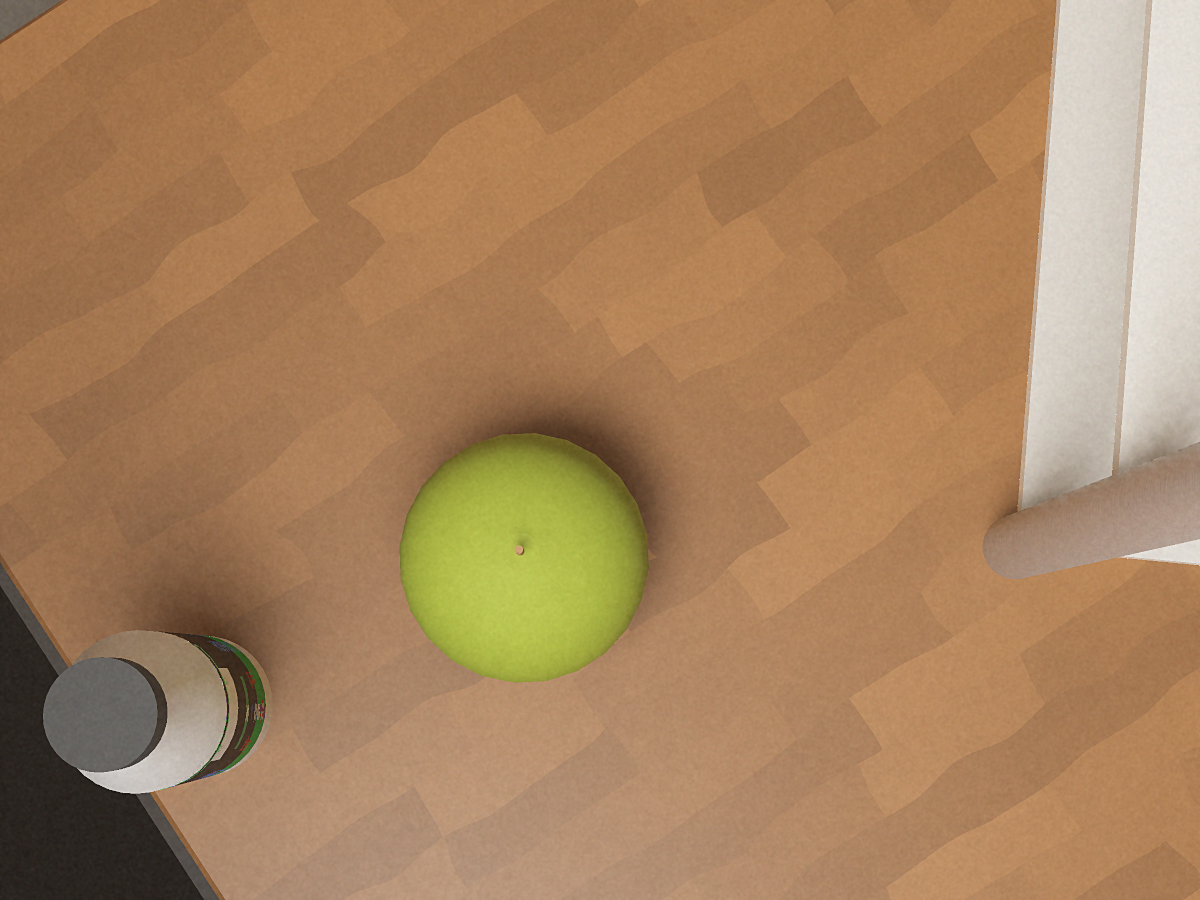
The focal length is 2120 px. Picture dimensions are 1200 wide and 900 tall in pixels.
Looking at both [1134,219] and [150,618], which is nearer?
[1134,219]

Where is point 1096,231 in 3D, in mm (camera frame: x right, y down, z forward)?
(165, -73, 706)

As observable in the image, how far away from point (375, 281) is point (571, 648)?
152mm

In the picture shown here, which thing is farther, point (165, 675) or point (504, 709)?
point (504, 709)

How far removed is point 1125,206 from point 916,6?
98mm

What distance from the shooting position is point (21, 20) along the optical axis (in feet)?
4.659

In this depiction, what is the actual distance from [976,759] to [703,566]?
109 millimetres

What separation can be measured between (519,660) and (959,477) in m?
0.166

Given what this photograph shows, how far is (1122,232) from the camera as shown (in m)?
0.706

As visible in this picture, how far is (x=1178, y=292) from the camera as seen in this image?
57.1 cm

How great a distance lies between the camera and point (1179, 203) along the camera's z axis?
57.3cm

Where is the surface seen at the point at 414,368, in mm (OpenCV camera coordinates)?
(-62, -27, 709)

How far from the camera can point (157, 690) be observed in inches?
22.11

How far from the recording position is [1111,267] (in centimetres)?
70.5

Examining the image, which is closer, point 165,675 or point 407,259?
point 165,675

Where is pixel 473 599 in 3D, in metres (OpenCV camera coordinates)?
(-0.038, 0.045, 0.633)

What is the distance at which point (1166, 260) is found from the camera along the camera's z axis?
571 mm

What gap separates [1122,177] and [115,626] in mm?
366

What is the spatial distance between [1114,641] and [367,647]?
0.808ft

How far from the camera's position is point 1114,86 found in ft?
2.333

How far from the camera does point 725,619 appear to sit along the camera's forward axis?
27.57 inches
